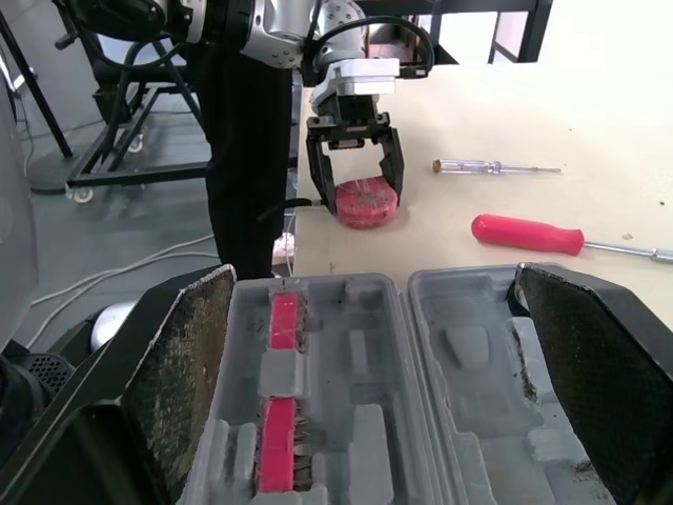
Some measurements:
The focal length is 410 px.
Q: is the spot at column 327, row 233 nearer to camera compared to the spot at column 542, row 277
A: no
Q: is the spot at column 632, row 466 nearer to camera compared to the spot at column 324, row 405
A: yes
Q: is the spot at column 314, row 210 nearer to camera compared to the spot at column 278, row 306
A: no
